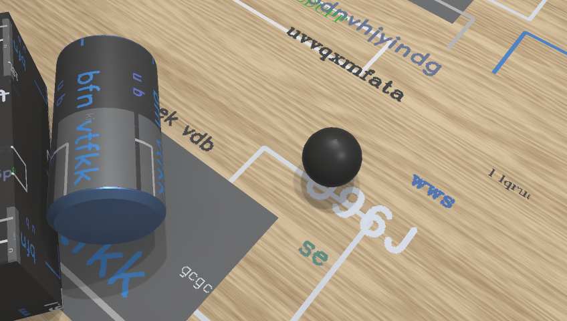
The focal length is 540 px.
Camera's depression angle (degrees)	58
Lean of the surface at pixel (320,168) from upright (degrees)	28
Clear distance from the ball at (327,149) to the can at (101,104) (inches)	3.5
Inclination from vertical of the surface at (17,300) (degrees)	0
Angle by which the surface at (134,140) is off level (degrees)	39
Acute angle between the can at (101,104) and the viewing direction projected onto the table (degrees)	14
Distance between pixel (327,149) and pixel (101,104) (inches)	5.5
